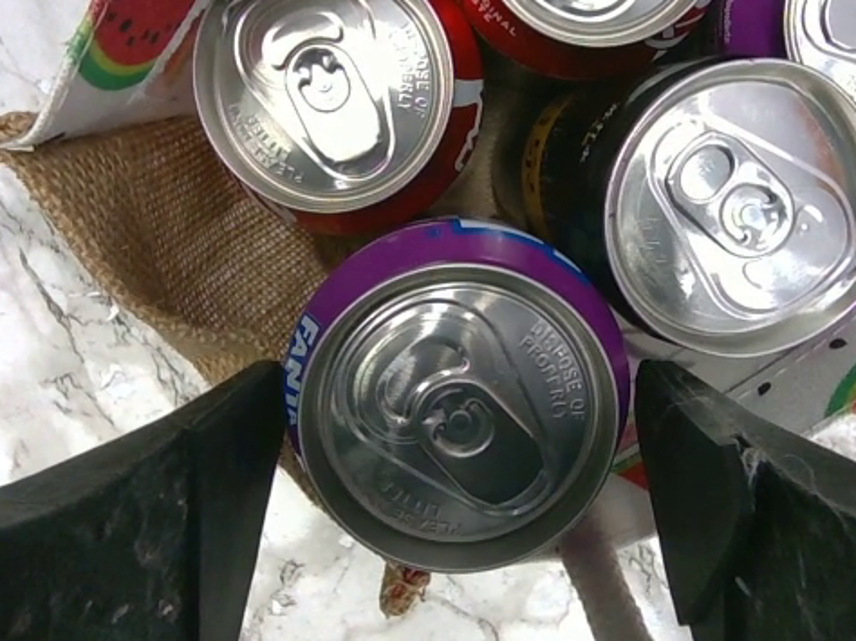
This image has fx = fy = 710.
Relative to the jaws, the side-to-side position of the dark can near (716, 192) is 4.6 cm right.
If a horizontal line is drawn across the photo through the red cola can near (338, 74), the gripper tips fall below it.
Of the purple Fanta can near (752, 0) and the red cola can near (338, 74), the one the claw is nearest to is the red cola can.
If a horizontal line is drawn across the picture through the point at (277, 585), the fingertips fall above it.
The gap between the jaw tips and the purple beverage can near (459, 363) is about 3.3 cm.
